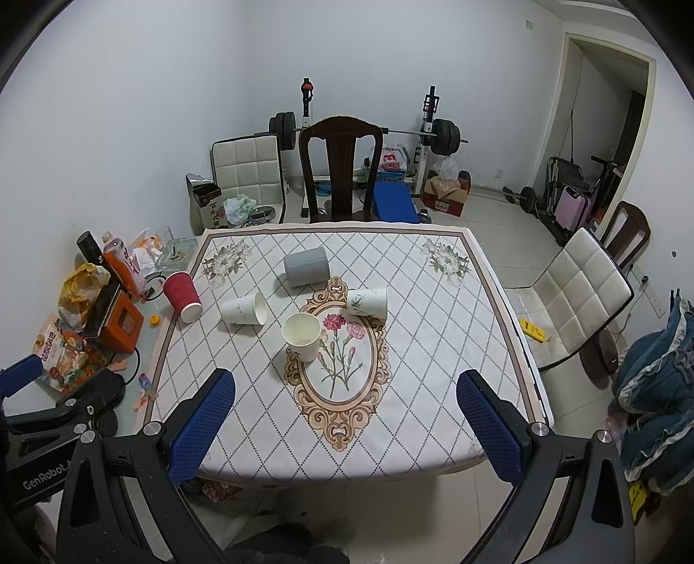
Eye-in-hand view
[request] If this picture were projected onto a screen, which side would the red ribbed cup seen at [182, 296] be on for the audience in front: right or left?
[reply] left
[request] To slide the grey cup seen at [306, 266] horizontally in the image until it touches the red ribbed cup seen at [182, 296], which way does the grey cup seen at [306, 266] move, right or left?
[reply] left
